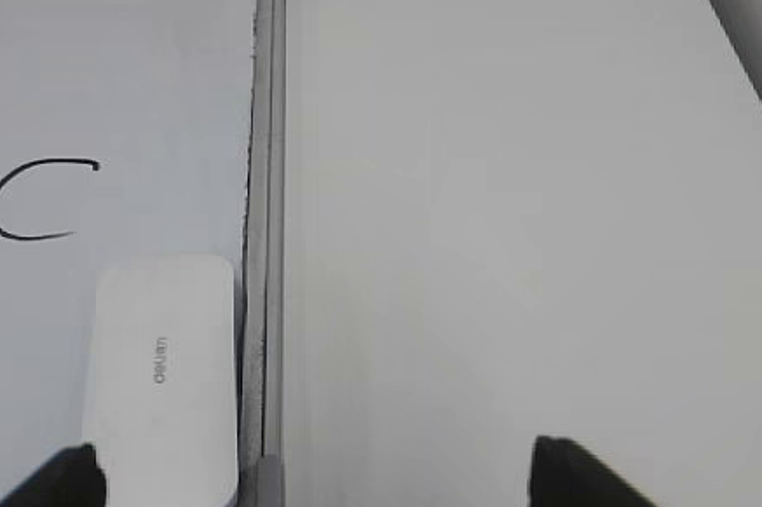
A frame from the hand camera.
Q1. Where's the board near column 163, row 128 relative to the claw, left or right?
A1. left

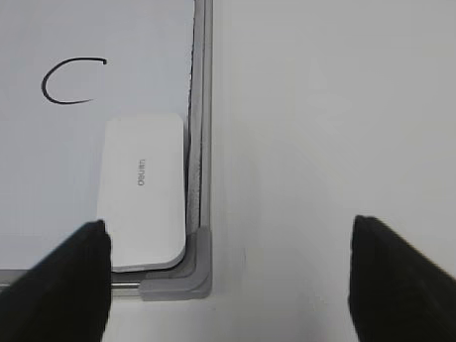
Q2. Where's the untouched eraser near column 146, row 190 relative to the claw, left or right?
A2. left

